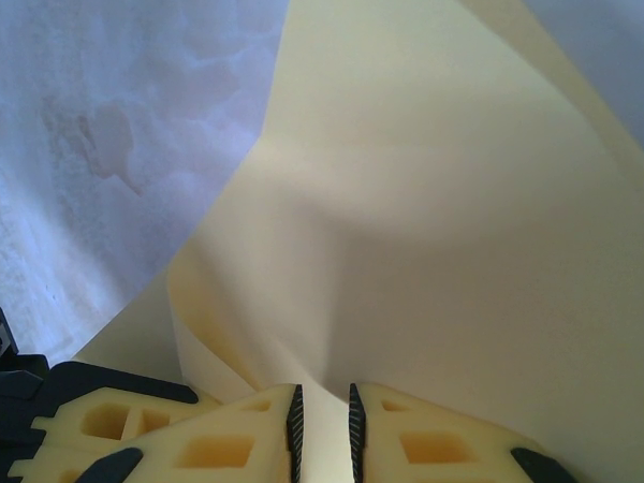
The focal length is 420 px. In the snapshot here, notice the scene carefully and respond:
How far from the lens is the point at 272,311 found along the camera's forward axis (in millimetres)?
105

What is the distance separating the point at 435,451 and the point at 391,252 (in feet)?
0.11

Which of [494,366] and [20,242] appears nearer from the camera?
[494,366]

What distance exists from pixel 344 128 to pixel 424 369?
4.8 cm

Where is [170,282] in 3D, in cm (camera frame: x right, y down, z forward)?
(-4.9, 1.3, 13.7)

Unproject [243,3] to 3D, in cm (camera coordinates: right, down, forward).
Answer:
(-1.6, -4.9, 8.7)

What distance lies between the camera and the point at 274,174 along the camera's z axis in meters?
0.09

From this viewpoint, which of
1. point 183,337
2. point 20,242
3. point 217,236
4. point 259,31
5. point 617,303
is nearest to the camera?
point 617,303

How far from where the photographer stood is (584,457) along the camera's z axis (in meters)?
0.06

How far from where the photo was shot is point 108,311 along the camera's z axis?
0.18 meters

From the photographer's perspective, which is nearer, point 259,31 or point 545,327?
point 545,327

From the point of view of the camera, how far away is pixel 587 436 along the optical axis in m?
0.06

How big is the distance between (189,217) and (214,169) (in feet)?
0.07

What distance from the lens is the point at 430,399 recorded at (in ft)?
0.26

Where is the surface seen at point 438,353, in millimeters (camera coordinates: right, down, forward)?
(21, 20, 76)

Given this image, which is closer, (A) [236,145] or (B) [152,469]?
(B) [152,469]

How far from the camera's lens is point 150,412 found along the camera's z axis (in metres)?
0.11

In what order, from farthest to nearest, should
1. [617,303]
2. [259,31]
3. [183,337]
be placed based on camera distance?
[183,337], [259,31], [617,303]

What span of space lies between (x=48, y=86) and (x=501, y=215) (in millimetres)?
175

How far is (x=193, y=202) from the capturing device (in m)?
0.12

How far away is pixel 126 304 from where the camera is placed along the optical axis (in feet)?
0.54

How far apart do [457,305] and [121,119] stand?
0.12 m
